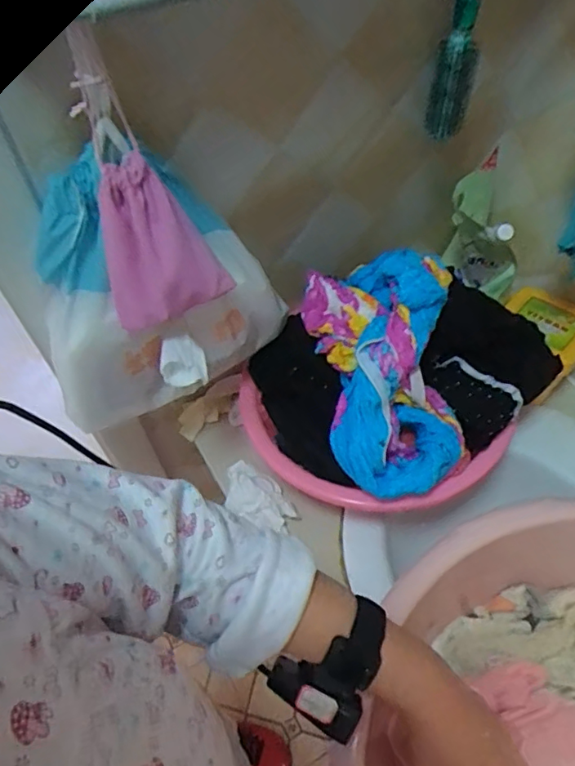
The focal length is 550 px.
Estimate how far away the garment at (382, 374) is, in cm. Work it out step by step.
Endpoints: (369, 261), (423, 493)
True span ≈ 25.4 cm
Apparent span = √((423 − 369)² + (493 − 261)²) = 238 px
Depth = focal length × true span / apparent span = 550 × 25.4 / 238 = 58.7 cm
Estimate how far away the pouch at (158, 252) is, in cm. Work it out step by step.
Endpoints: (105, 163), (182, 315)
True span ≈ 14.5 cm
Apparent span = √((182 − 105)² + (315 − 163)²) = 170 px
Depth = focal length × true span / apparent span = 550 × 14.5 / 170 = 46.9 cm
